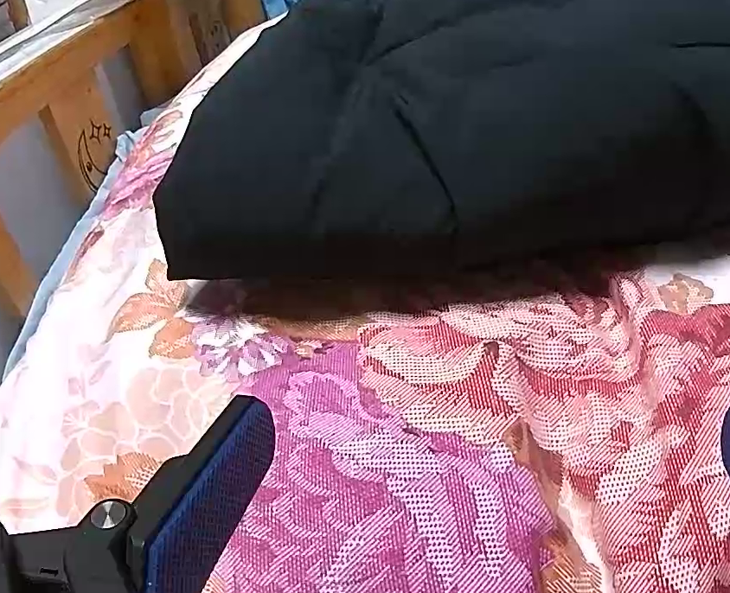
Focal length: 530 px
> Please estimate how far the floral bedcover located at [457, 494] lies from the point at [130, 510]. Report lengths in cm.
10.3 cm
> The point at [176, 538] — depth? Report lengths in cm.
7.8 cm
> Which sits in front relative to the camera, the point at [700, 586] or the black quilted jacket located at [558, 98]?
The point at [700, 586]
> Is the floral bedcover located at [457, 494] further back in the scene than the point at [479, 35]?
Nope
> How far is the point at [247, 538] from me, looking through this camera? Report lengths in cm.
15.4 cm
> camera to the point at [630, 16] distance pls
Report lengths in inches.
7.6 in
